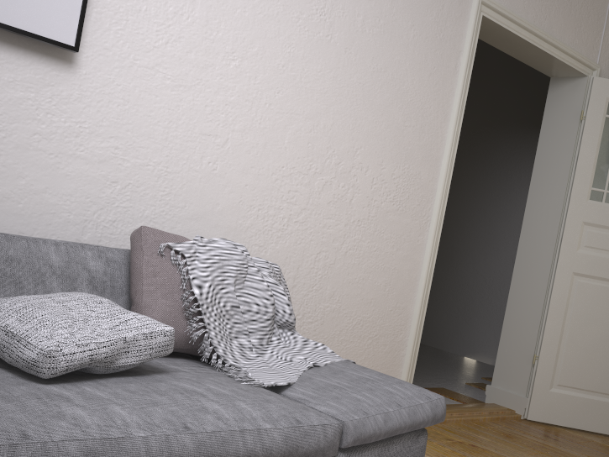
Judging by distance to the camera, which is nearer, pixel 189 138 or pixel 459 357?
pixel 189 138

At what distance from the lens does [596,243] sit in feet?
14.7

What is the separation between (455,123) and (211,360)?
2078 mm

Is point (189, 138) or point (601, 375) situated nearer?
point (189, 138)

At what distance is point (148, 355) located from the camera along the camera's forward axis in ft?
6.43

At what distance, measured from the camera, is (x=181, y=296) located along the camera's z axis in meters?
2.33

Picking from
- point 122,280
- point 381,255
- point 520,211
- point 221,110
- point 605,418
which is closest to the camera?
point 122,280

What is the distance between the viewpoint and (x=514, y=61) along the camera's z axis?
7237 mm

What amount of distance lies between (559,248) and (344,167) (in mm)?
1829

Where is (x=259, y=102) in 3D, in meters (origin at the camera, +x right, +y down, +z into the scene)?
(-0.18, -0.51, 3.05)

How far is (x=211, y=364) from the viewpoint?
2243 millimetres

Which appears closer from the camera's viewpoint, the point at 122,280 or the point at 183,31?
the point at 122,280

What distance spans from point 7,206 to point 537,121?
5.52m

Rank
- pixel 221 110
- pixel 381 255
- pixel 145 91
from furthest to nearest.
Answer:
pixel 381 255 > pixel 221 110 > pixel 145 91

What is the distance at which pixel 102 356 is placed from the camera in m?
1.83

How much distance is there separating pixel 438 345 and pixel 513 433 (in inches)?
131

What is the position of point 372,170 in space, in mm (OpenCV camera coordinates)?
(320, -273, 3491)

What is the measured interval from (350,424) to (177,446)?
522mm

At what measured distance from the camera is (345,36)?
3.30 meters

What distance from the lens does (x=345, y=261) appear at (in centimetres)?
345

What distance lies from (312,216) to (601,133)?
222 cm

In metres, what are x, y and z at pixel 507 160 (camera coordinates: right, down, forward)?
(1.97, -0.66, 7.12)

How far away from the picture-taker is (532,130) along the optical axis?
695 cm
